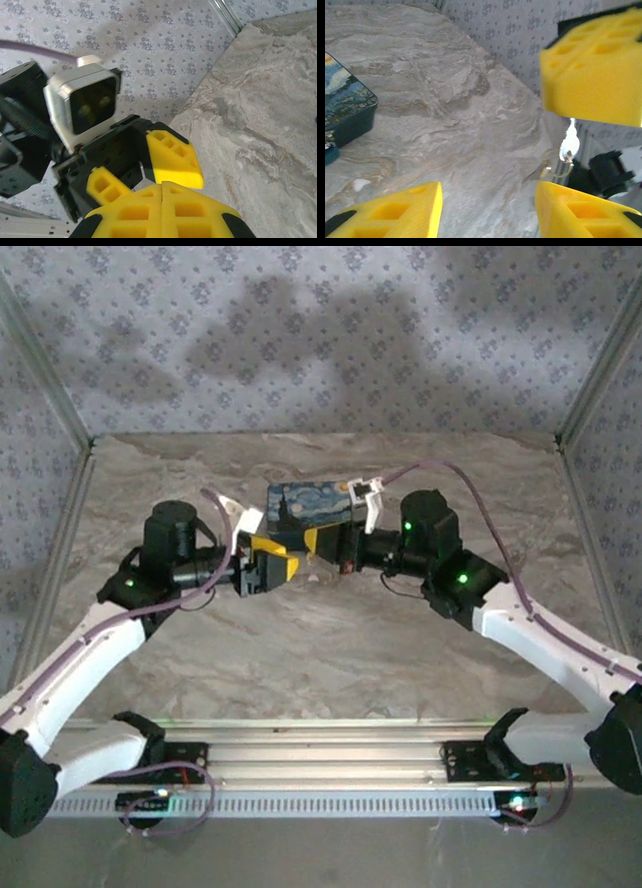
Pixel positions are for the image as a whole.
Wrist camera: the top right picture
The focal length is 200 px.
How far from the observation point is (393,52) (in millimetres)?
487

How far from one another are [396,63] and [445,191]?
1.078 ft

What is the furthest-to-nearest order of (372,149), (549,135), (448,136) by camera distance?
1. (549,135)
2. (448,136)
3. (372,149)

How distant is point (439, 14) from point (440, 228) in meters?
0.708

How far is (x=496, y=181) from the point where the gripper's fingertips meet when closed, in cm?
33.1

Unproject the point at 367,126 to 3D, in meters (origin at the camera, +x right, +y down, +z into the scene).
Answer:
(-0.199, 0.012, 0.323)

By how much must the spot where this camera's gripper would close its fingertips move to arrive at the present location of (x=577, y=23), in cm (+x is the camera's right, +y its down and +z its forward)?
(6.0, -9.9, 3.5)

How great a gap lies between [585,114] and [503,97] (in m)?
0.530

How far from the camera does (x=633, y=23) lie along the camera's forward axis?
0.287 feet

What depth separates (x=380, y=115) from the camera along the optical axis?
36.9cm

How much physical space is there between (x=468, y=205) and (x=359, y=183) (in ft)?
0.589

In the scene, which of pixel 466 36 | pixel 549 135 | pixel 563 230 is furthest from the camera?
pixel 466 36

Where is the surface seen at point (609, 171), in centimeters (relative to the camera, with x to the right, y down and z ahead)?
(26.1, 11.1, 40.6)

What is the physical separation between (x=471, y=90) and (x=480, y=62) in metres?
0.164

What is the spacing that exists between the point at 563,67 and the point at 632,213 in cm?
5.8

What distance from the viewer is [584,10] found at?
0.580 meters

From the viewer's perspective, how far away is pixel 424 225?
70mm

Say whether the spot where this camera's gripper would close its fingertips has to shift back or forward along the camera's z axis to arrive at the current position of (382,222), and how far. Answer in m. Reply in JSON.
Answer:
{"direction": "back", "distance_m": 0.034}

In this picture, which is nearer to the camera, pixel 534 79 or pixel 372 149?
pixel 372 149

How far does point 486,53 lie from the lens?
71.6cm

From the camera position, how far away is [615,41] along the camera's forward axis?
0.080 meters

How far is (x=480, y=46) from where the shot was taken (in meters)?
0.729

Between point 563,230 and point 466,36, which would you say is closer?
point 563,230

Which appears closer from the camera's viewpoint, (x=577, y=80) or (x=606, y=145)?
(x=577, y=80)

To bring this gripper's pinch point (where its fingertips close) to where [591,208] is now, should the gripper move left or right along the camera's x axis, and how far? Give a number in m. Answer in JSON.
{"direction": "right", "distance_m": 0.037}

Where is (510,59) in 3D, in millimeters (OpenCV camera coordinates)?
(95, -237, 766)

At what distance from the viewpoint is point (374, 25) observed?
1.680ft
